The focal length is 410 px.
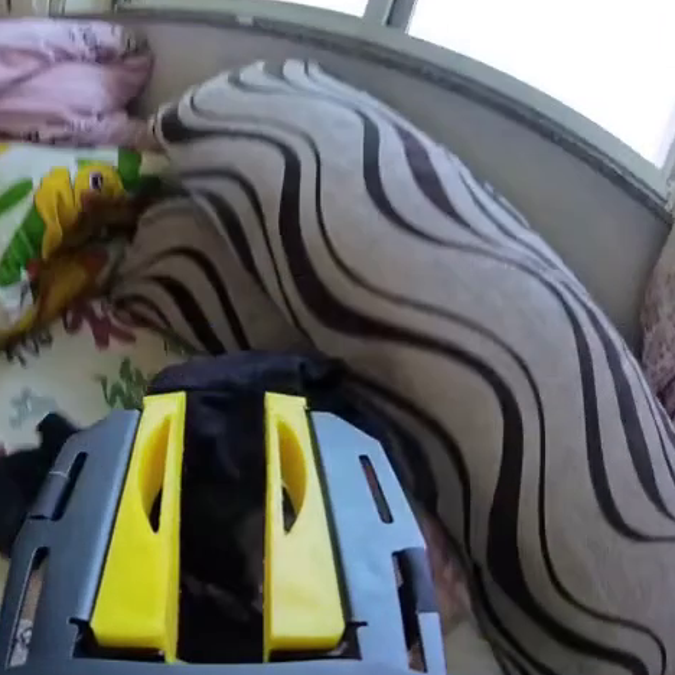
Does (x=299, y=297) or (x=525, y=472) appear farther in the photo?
(x=299, y=297)

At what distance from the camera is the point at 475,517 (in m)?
0.386

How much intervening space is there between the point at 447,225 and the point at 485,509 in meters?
0.307

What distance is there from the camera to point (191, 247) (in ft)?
2.216

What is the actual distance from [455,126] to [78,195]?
72.1 centimetres

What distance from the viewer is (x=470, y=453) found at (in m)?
0.385

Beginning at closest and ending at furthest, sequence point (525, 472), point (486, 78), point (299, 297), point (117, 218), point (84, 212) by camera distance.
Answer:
point (525, 472), point (299, 297), point (84, 212), point (117, 218), point (486, 78)

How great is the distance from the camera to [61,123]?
0.603 meters

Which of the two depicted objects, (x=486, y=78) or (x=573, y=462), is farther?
(x=486, y=78)

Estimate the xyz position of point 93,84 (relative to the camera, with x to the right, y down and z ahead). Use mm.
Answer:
(-477, -571, 679)

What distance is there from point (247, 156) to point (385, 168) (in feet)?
0.594

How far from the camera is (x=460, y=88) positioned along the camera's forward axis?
0.746 metres

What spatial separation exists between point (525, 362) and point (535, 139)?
58.8 cm

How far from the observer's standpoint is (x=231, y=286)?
2.178ft

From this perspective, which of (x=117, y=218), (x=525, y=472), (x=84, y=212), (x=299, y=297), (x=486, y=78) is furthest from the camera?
(x=486, y=78)

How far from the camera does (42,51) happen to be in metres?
0.565

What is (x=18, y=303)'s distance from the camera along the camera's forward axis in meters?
0.491

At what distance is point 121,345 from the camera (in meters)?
0.658

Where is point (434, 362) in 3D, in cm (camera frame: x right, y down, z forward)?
(9.6, 2.3, 40.2)

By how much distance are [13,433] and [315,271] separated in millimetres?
468

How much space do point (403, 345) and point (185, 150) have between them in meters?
0.435

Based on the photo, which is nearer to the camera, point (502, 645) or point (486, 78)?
point (502, 645)

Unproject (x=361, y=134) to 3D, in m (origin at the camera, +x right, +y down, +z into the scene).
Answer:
(0.045, -0.280, 0.542)
